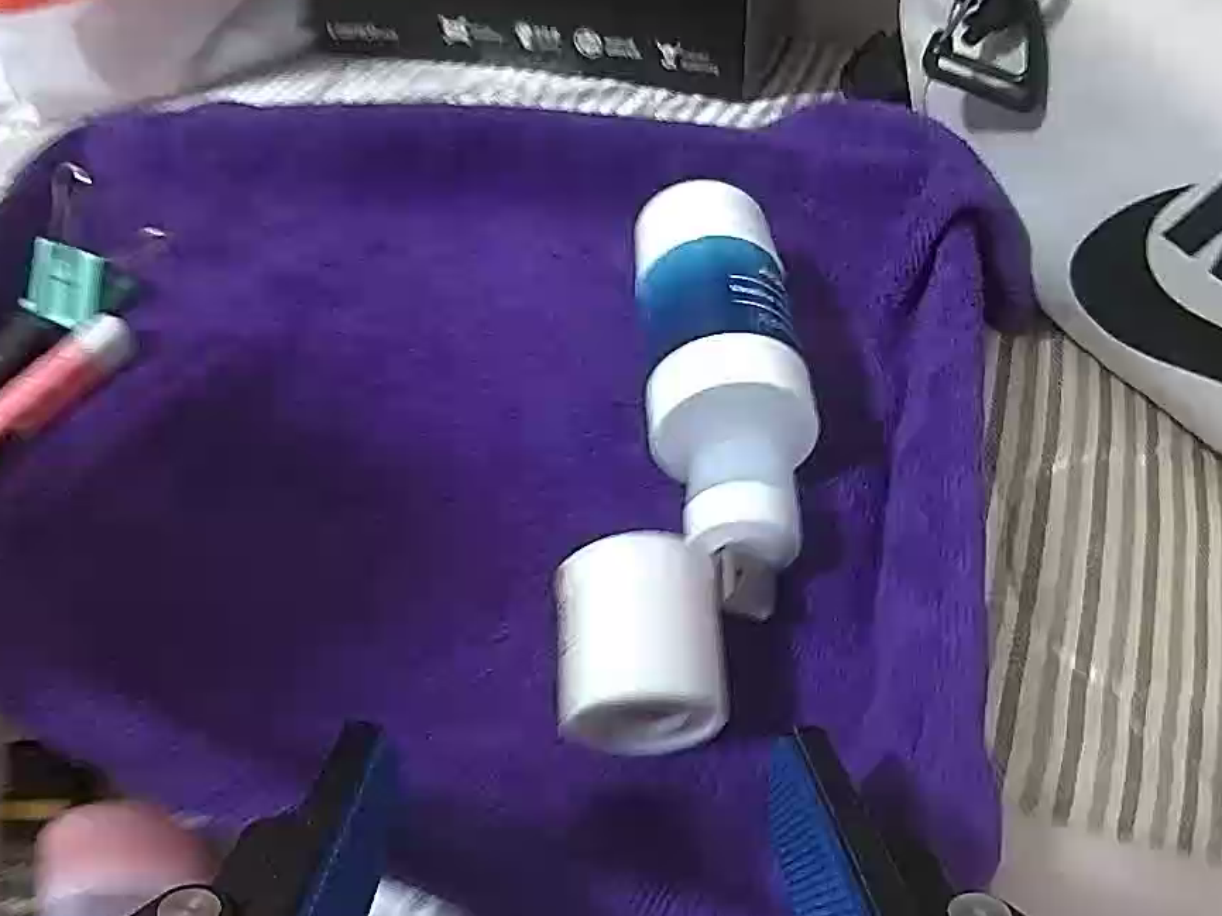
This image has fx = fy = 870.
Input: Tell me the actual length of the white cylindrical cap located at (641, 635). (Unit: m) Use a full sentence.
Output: The longest side of the white cylindrical cap located at (641, 635) is approximately 0.040 m.
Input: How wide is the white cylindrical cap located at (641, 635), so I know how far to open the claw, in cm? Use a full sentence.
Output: The width of the white cylindrical cap located at (641, 635) is 2.8 cm.
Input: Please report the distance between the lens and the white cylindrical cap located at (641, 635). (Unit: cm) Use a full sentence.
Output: The white cylindrical cap located at (641, 635) appears at a camera distance of 14.5 cm.
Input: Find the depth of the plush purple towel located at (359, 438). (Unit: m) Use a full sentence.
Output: The camera is separated from the plush purple towel located at (359, 438) by 0.211 m.
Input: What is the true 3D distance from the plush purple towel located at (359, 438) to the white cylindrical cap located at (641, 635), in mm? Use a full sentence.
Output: The white cylindrical cap located at (641, 635) lies at a distance from the plush purple towel located at (359, 438) of about 101 mm.
